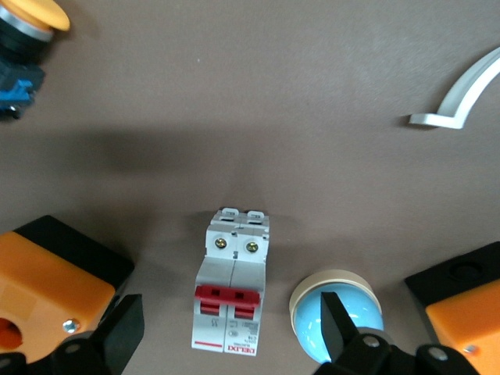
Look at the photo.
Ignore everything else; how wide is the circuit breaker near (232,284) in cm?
My estimate is 3.6 cm.
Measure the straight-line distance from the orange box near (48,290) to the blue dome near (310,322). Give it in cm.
About 15.9 cm, straight-line.
